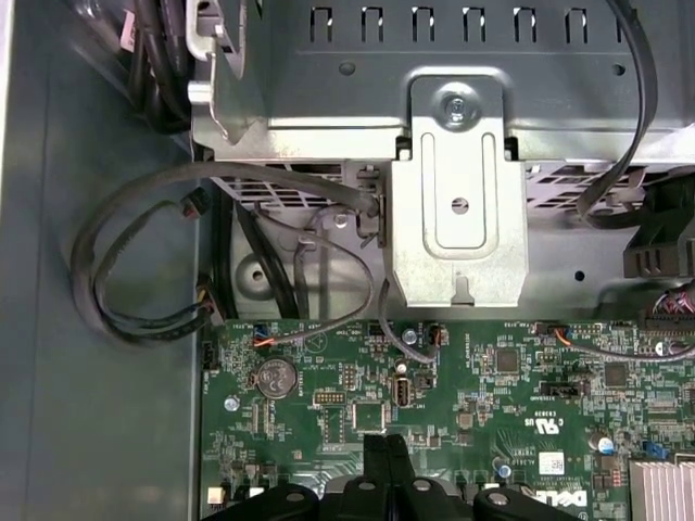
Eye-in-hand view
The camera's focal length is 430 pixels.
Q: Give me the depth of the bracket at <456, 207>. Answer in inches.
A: It's 6.1 in away.
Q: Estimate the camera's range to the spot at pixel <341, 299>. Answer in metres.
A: 0.243 m, roughly.
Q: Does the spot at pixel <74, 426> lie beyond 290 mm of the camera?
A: No.
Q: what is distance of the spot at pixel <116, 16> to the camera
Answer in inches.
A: Its depth is about 5.4 in.
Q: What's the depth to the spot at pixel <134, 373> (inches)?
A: Around 6.4 in.
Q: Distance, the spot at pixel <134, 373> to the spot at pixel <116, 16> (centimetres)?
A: roughly 12.4 cm
